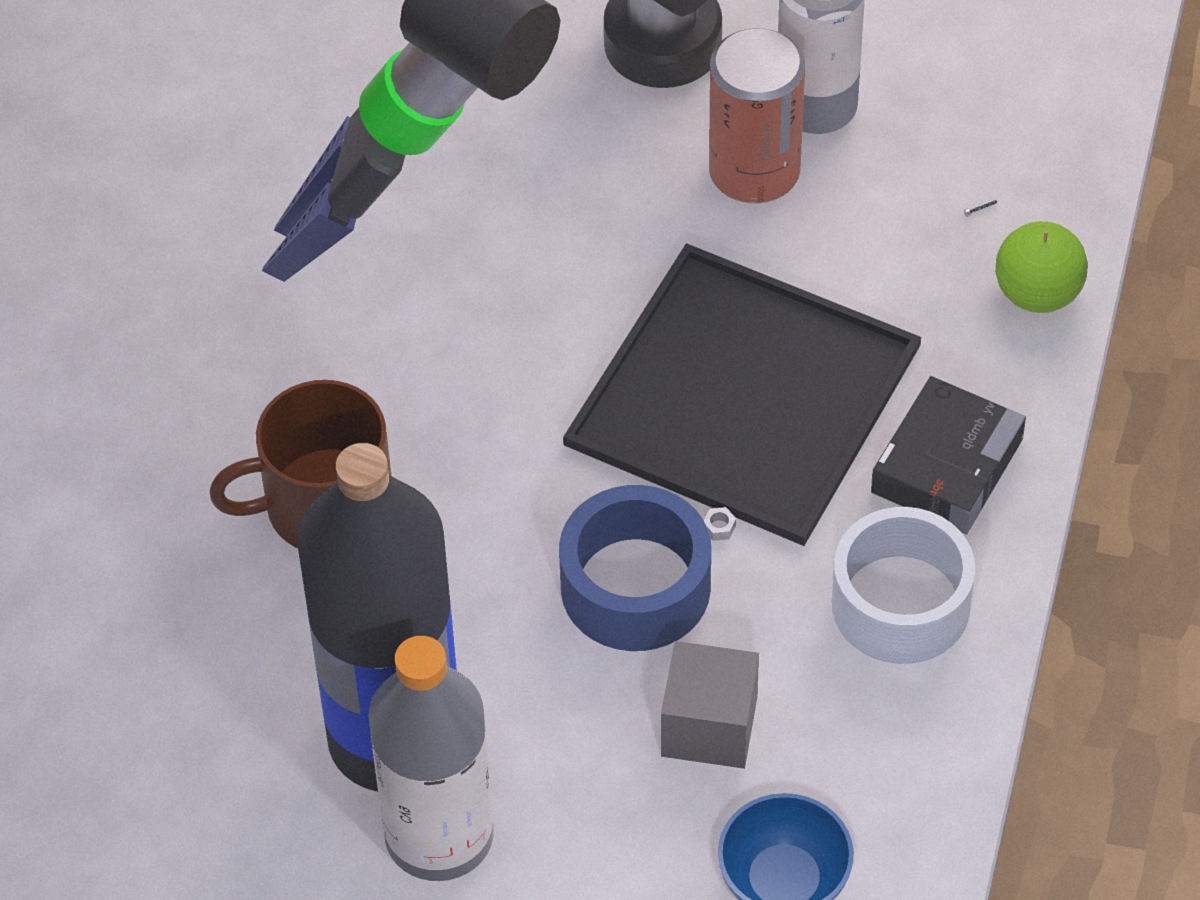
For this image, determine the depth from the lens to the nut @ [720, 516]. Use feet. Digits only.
8.2

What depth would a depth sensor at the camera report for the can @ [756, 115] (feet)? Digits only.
8.4

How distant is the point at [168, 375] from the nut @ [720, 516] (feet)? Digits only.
1.3

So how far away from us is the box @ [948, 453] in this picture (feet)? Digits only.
8.2

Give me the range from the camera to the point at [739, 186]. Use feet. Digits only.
8.7

